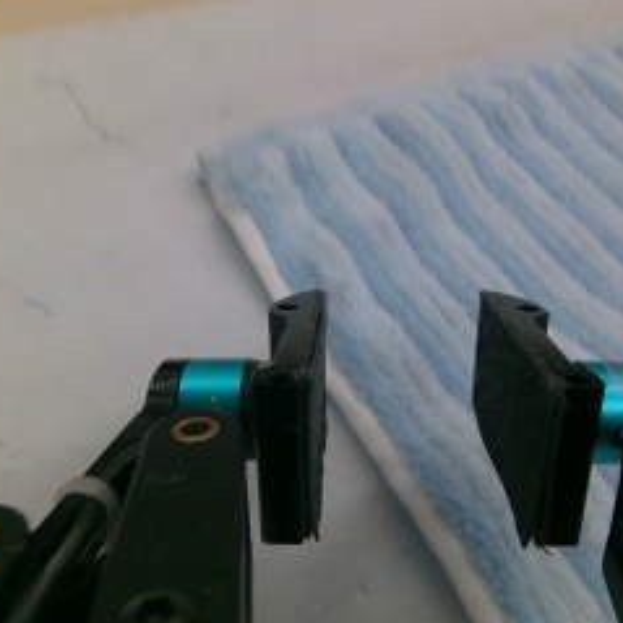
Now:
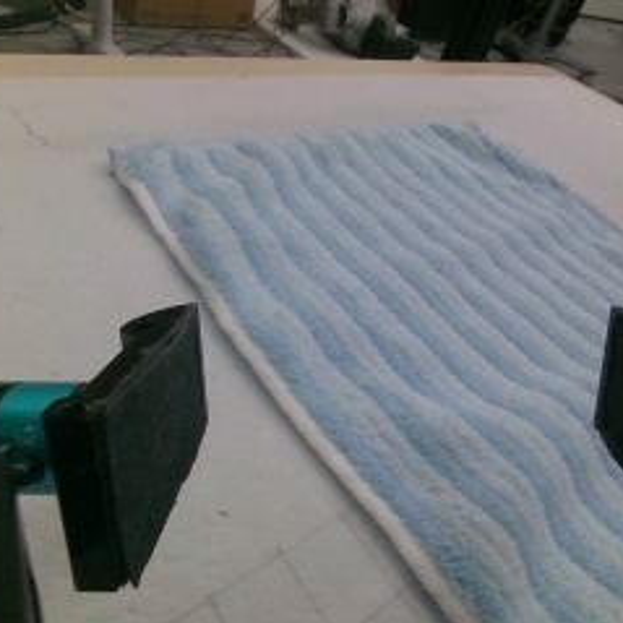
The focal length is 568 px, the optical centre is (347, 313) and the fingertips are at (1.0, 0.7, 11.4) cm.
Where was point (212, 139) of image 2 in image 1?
[340, 109]
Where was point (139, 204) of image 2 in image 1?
[245, 252]
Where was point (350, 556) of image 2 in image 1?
out of view
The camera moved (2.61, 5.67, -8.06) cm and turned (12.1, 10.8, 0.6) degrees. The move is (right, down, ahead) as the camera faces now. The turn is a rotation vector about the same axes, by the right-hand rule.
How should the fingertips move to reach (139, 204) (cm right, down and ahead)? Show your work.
Match in image 1: (245, 252)
Lens distortion: small
With the camera's turn undone = (245, 252) rotated by (-12.1, -10.8, -0.6) degrees = (129, 374)
Parallax in y = 374 - 204 = 170 px
Pixels from centre = 374 - 313 = 61 px
Depth = (focal length * move down - pixels from centre * move ahead) / parallax = (568 * 5.67 - 61 * (-8.06)) / 170 = (3220.56 - (-491.66)) / 170 = 3712.22 / 170 = 21.8 cm
Right of the camera = (x - centre x) * depth / focal length = (139 - 347) * 21.8 / 568 = -8.0 cm
Down from the camera = (y - centre y) * depth / focal length = (204 - 313) * 21.8 / 568 = -4.2 cm
Offset = (right, down, depth) - fingertips = (-8.0, -4.2, 21.8) - (1.0, 0.7, 11.4) = (-9.0, -4.9, 10.4) cm
Is that point where the fingertips would close? no
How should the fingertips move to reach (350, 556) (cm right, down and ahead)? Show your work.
Match in image 1: out of view, so can't triangulate
Depth ≈ 14.3 cm
Right of the camera = (x - centre x) * depth / focal length = (350 - 347) * 14.3 / 568 = 0.1 cm
Down from the camera = (y - centre y) * depth / focal length = (556 - 313) * 14.3 / 568 = 6.1 cm
Offset = (right, down, depth) - fingertips = (0.1, 6.1, 14.3) - (1.0, 0.7, 11.4) = (-0.9, 5.4, 2.9) cm
Is that point where the fingertips would close? no
